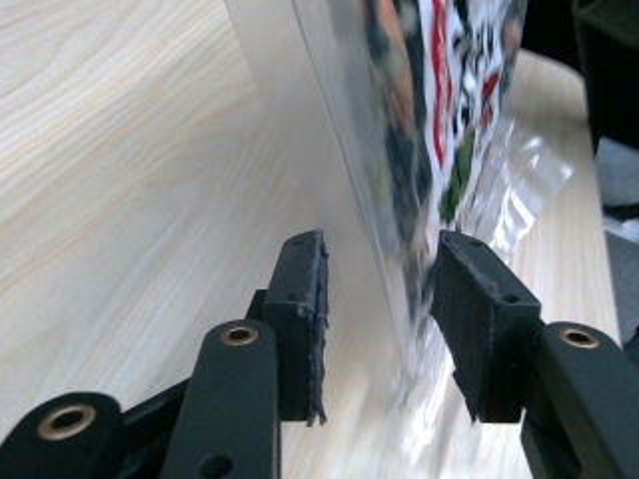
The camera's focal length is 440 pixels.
How far away does the point at (90, 216) sit from the point where this was shot?
Options: 20.5 cm | 10.4 cm

20.5 cm

When you look at this photo, can you tell me which of the two, the point at (84, 230) or the point at (462, 284), is positioned farther away from the camera that took it?
Options: the point at (462, 284) | the point at (84, 230)

the point at (84, 230)

I want the one farther from the camera, the point at (90, 186) or the point at (462, 268).
Options: the point at (462, 268) | the point at (90, 186)

the point at (90, 186)

